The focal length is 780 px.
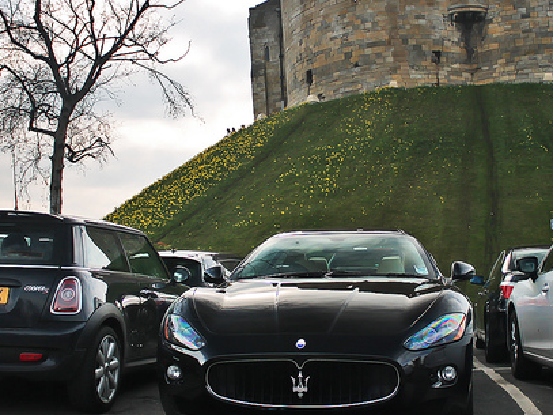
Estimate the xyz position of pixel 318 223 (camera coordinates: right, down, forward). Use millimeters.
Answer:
(1603, 619, 30055)

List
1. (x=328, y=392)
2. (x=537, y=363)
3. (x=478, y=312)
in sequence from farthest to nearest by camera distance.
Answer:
(x=478, y=312), (x=537, y=363), (x=328, y=392)

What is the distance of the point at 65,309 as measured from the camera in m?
5.86

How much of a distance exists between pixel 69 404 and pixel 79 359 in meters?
0.88

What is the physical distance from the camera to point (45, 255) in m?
6.13

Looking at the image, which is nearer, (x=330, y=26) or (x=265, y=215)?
(x=265, y=215)

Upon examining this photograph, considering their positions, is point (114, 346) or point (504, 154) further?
point (504, 154)

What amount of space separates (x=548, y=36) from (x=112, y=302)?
4560 cm

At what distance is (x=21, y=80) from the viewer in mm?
20395

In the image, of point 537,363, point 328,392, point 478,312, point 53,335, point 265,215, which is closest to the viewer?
point 328,392

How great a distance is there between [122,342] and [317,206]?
25686mm

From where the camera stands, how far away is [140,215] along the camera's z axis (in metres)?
37.1

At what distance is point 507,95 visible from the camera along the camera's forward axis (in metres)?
43.8

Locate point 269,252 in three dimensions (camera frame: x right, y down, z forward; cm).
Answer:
(-6, 38, 657)

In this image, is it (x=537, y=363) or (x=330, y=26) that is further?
(x=330, y=26)

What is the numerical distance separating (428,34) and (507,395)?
43.6 meters

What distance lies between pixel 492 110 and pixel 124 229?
121 feet

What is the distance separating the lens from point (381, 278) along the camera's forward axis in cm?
592

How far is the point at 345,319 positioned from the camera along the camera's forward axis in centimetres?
492

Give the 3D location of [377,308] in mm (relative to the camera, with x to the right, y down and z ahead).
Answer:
(641, 643, 5074)

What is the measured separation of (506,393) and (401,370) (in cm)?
298

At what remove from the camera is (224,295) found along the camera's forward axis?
5.49 m

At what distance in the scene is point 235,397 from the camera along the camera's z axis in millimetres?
4707
